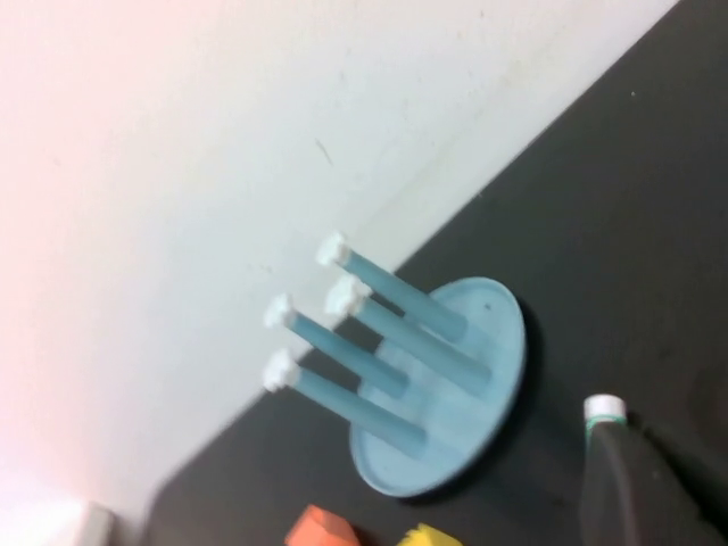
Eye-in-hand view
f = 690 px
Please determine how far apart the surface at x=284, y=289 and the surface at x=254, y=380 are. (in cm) 12.1
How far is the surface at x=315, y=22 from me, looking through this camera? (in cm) 47.0
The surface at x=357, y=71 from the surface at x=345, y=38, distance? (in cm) 2.5
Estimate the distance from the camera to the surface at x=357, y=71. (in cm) 49.4
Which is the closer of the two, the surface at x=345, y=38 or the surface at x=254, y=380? surface at x=345, y=38
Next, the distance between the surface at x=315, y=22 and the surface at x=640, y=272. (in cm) 26.8
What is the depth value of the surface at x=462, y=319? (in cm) 45.9
